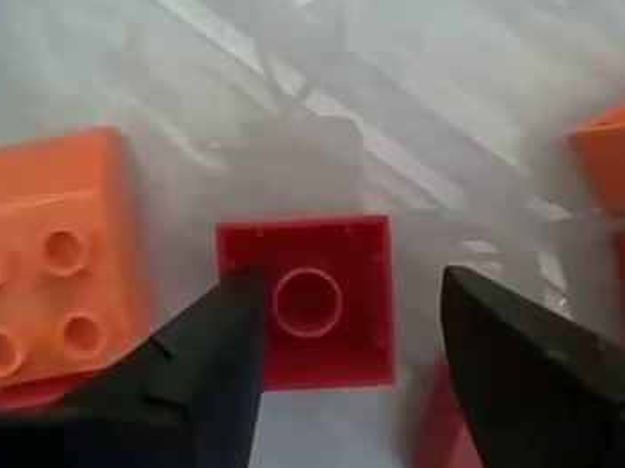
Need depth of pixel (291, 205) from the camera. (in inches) 5.0 in
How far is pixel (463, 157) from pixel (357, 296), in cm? 4.3 cm
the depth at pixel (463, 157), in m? 0.128 m
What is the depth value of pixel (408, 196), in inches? 5.1 in
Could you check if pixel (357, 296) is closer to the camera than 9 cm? No
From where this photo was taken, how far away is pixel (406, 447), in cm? 13.3 cm
